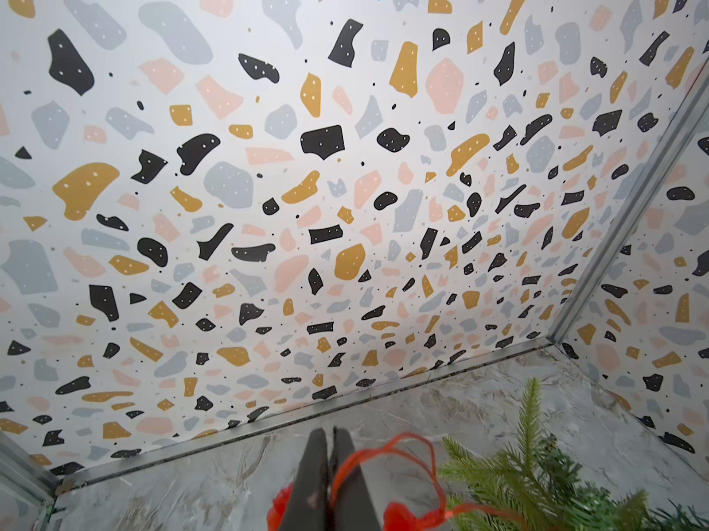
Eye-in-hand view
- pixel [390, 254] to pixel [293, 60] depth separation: 19.7 cm.
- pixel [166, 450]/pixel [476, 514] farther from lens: Pixel [166, 450].
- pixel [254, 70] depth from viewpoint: 31.9 cm.
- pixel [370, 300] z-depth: 56.7 cm.
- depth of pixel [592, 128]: 54.0 cm.
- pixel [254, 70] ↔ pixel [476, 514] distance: 46.0 cm.
